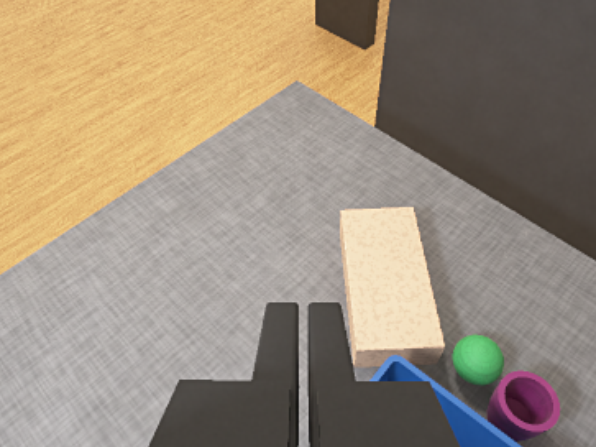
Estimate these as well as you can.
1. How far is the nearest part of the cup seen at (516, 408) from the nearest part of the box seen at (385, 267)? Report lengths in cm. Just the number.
4.9
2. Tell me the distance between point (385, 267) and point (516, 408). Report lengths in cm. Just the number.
16.2
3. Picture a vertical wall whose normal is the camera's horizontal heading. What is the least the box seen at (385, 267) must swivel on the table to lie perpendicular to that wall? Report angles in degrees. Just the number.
0
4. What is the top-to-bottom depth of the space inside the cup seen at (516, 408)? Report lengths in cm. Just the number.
4.3
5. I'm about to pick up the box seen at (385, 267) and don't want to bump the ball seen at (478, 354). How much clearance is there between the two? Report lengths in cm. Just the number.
1.1
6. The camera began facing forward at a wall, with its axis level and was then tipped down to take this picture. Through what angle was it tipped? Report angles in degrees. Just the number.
54
